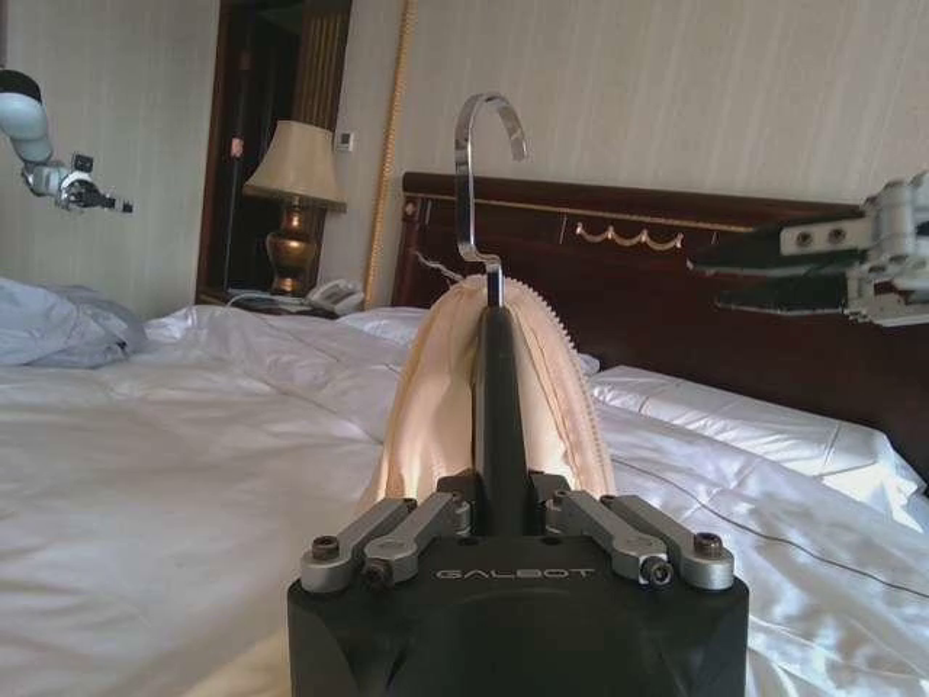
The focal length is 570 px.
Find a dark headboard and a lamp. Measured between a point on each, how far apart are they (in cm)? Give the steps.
Dark headboard: at (630, 304), depth ≈ 177.4 cm
Lamp: at (295, 173), depth ≈ 234.3 cm
Gap across the image ≈ 134.9 cm
Depth gap = 234.3 − 177.4 = 56.9 cm
Straight-line distance = √(gap across the image² + depth gap²) = √(134.9² + 56.9²) = 146.4 cm
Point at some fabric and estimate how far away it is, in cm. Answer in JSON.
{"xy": [66, 325], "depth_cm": 106.1}
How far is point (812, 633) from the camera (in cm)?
55.3
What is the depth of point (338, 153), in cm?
266.0
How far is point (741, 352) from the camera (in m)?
1.585
